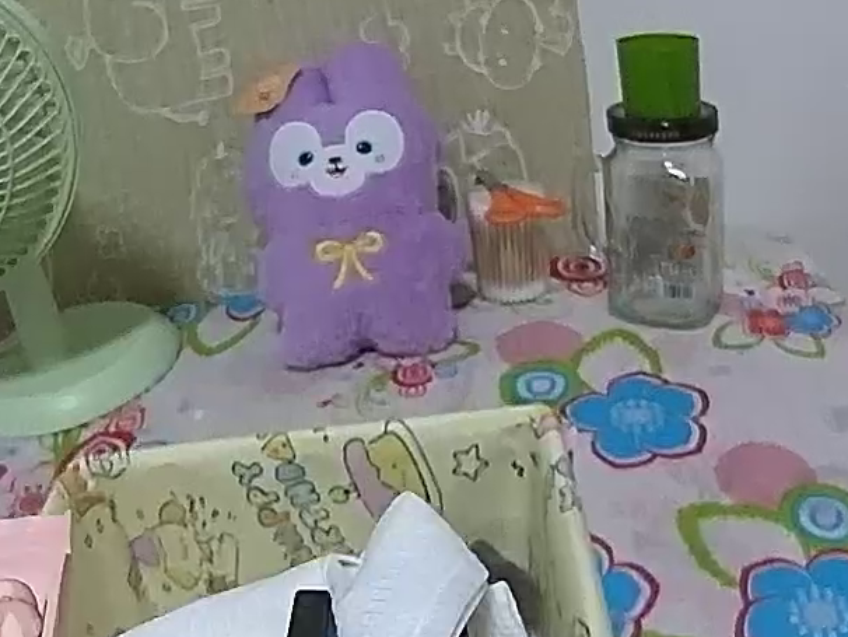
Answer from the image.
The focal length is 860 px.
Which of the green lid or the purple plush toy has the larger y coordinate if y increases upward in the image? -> the green lid
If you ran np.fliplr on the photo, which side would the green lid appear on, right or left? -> left
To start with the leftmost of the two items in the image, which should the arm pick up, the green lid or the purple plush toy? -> the purple plush toy
